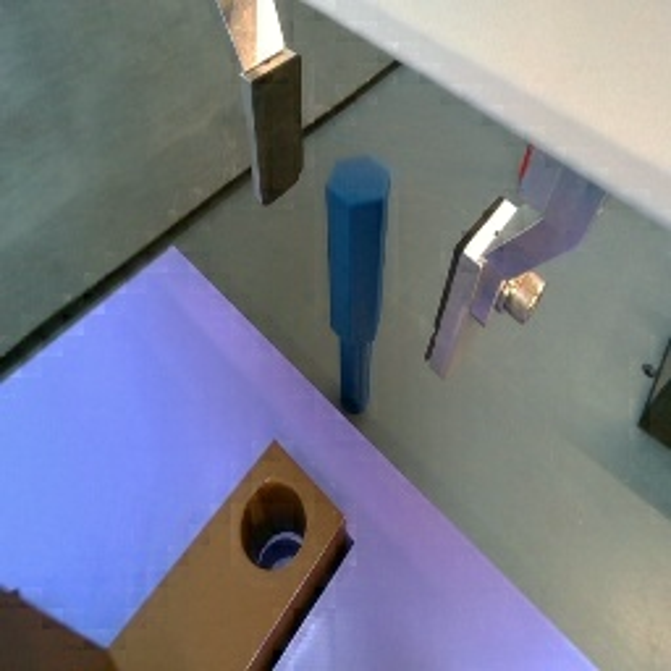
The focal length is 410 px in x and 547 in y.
nearest pick (the surface at [470, 58], the surface at [190, 56]): The surface at [470, 58].
the surface at [195, 116] range from camera: 28.9 centimeters.
depth to the surface at [239, 250]: 27.6 centimeters.
the surface at [389, 79] depth from viewpoint: 39.2 centimeters.
real distance the surface at [404, 260] to the surface at [470, 58]: 20.2 centimeters.
the surface at [258, 210] observed depth: 29.6 centimeters.
